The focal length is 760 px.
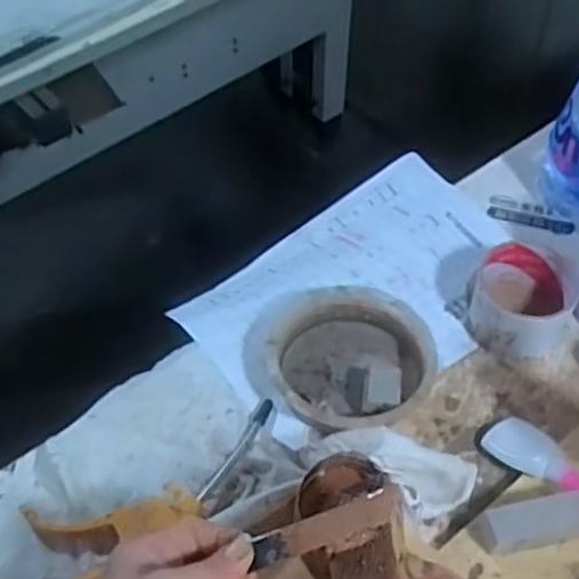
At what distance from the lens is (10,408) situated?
1.61m

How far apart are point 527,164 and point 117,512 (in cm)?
50.8

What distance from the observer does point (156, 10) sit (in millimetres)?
867

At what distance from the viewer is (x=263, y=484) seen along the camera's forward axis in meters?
0.55

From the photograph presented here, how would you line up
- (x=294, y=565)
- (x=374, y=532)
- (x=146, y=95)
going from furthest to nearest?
(x=146, y=95) → (x=294, y=565) → (x=374, y=532)

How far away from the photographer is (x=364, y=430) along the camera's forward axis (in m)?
0.54

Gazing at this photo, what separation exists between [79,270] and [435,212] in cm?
108.7

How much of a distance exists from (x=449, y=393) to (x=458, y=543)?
0.13 m

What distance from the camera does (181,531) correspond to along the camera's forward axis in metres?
0.41

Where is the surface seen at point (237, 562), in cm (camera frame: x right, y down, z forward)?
(-2.7, 14.2, 38.2)

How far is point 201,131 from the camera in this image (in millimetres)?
1792

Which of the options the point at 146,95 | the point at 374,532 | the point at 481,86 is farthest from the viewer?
the point at 481,86

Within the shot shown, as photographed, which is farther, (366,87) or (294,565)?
(366,87)

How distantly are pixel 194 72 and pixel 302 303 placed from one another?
104.9 cm

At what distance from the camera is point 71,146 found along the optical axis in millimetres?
1438

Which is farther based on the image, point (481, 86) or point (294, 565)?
point (481, 86)

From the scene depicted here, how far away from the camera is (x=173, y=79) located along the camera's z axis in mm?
1506

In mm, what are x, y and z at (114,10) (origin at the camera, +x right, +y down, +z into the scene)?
(-183, -290, 852)

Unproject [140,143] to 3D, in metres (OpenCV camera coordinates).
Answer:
(-0.309, -0.300, 1.658)

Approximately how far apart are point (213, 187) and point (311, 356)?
4.118ft

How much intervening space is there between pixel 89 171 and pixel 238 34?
0.40 meters

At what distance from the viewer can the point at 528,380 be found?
0.60m

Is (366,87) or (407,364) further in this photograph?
(366,87)
